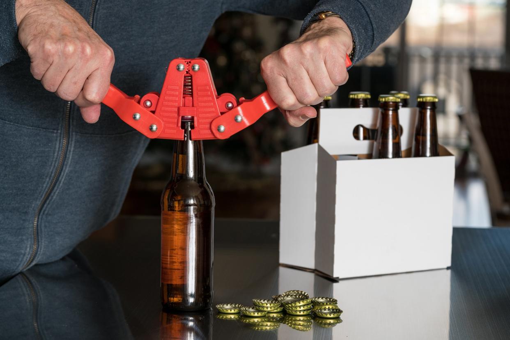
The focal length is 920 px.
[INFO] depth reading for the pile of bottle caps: 104.4 centimeters
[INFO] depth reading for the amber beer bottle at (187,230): 101.4 centimeters
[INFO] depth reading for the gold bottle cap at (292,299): 108.9 centimeters
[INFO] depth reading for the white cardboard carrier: 118.3 centimeters
